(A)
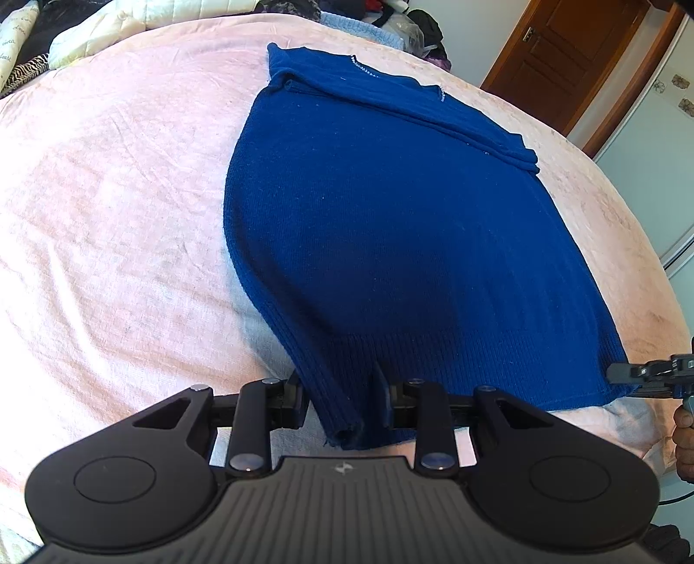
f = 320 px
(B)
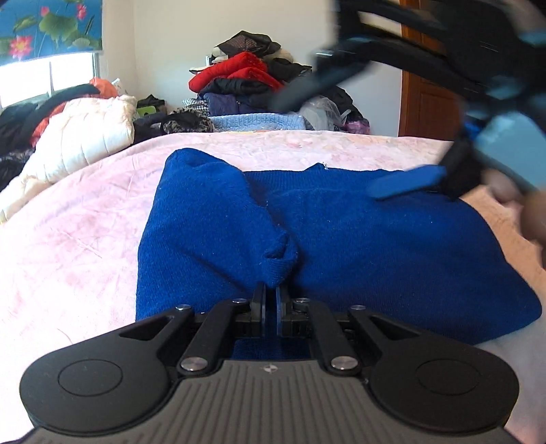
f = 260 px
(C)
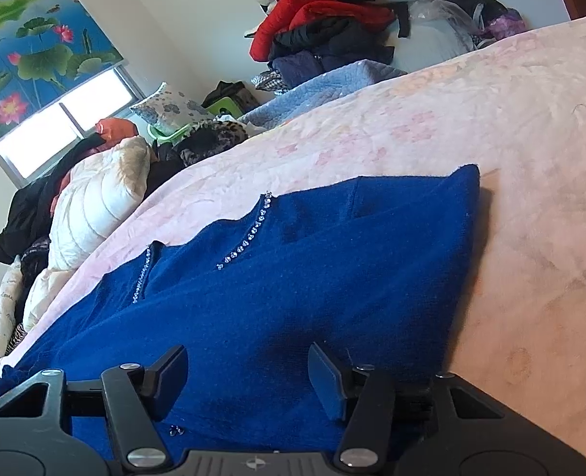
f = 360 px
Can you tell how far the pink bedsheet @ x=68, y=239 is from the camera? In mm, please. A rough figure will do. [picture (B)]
~214 mm
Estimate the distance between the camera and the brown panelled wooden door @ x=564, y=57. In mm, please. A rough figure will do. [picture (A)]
~1577 mm
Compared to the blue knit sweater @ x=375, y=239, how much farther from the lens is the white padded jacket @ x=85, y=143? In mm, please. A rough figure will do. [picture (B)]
~260 mm
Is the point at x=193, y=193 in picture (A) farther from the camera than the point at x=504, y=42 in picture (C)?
No
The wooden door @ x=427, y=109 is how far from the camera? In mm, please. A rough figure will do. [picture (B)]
~1819 mm
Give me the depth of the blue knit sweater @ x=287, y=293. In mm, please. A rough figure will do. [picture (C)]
~193 mm
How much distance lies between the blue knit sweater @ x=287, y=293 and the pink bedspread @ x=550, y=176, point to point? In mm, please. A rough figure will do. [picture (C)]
~159 mm
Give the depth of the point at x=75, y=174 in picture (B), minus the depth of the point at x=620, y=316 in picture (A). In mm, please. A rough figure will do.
104 mm
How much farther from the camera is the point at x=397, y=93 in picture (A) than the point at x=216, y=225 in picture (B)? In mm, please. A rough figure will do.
213 mm
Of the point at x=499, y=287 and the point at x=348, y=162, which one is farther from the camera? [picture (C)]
The point at x=348, y=162
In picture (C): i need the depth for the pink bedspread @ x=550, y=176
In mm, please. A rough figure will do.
~154 mm
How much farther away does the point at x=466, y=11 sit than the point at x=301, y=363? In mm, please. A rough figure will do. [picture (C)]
~1185 mm
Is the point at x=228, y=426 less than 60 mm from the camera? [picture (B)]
Yes
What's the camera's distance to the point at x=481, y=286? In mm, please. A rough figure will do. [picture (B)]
~136 mm
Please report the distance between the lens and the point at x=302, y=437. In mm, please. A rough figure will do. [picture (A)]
~140 mm
